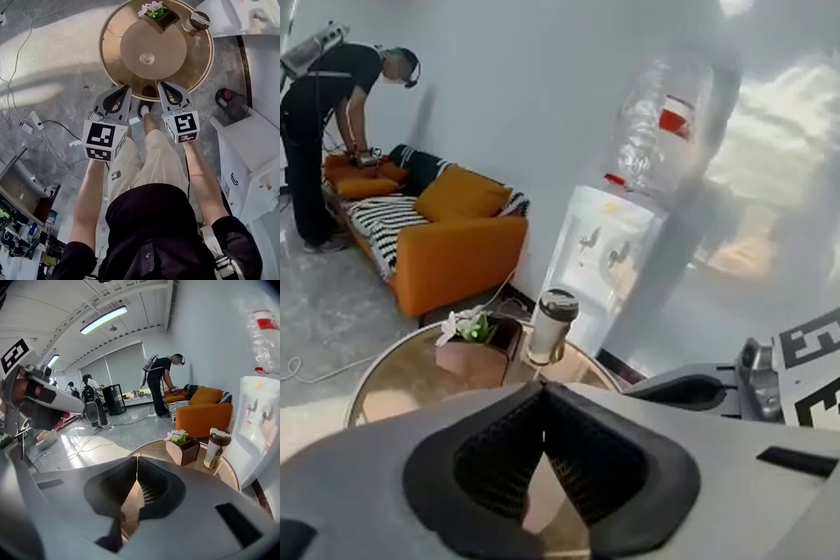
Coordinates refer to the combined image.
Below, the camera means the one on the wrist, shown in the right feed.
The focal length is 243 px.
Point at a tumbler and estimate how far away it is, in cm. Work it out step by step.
Pixel: (550, 325)
Edges: (530, 322), (567, 333)
Apparent size = sqrt((567 - 530)**2 + (333 - 322)**2) = 39 px
Physical size ~ 8.7 cm
Depth = focal length * physical size / apparent size = 243 * 8.7 / 39 = 54.2 cm
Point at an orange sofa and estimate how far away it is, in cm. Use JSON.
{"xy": [452, 239], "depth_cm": 93.1}
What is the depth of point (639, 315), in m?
1.045
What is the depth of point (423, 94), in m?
1.615
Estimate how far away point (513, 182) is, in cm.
130.6
